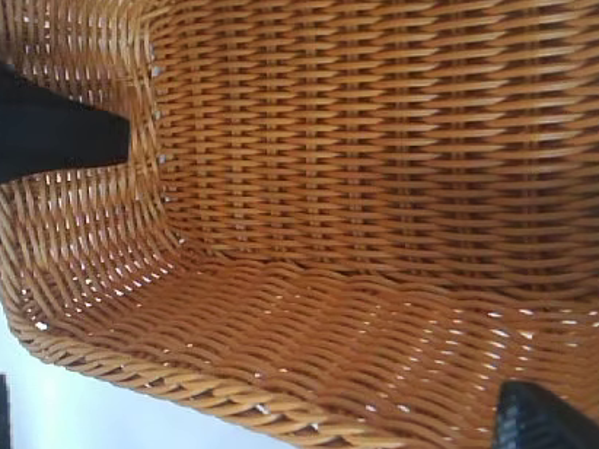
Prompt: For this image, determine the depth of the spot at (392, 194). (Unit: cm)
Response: It's 28.9 cm away.

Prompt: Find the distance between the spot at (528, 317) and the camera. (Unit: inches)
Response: It's 10.1 in away.

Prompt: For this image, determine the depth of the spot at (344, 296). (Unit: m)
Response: It's about 0.295 m away.

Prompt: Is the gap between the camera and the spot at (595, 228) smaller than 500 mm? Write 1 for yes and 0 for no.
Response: 1

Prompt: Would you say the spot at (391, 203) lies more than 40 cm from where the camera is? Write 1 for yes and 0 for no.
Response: 0

